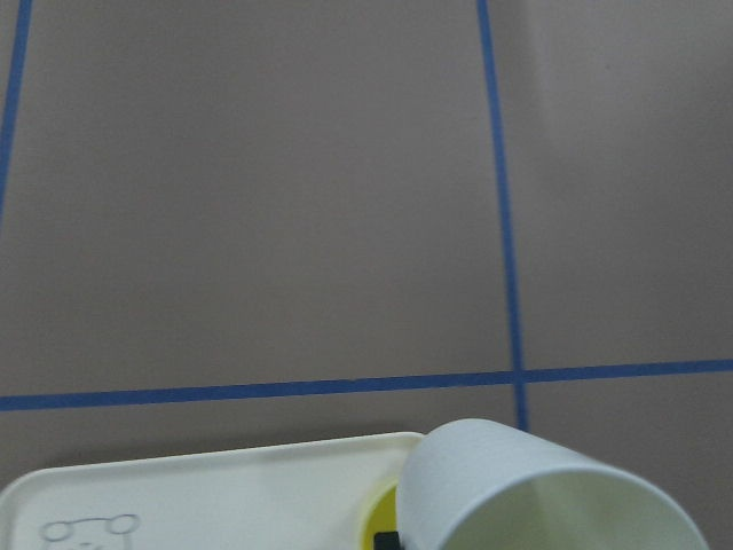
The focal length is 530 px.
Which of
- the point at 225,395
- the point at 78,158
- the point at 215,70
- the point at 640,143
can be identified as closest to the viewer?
the point at 225,395

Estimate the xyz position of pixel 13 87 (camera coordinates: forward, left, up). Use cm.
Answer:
(41.5, 27.7, 14.9)

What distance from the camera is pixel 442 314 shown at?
41.4 centimetres

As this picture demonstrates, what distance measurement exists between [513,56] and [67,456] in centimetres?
47.7

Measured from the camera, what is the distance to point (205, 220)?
1.342 ft

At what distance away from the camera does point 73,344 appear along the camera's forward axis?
377 millimetres

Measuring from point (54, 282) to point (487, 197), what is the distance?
1.110ft

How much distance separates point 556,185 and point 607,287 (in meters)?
0.095

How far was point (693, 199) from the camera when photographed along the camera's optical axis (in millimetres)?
465

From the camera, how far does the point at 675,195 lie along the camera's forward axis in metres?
0.464

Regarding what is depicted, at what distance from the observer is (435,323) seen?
412 mm

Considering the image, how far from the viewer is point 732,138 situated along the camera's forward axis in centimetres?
48.5

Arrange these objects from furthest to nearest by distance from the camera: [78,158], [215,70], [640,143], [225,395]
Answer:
[640,143]
[215,70]
[78,158]
[225,395]

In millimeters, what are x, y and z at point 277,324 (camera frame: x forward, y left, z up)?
(397, 67, -35)

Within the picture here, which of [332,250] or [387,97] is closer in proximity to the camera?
[332,250]

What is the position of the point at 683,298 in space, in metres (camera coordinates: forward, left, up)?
(0.442, -0.263, -0.017)

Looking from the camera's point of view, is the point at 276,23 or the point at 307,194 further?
the point at 276,23

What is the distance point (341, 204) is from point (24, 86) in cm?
26.6

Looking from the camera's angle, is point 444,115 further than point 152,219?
Yes

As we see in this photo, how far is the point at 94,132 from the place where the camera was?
16.33 inches

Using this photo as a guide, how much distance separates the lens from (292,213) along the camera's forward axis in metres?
0.419

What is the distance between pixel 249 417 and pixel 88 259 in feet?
0.545

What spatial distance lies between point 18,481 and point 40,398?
5.4 centimetres
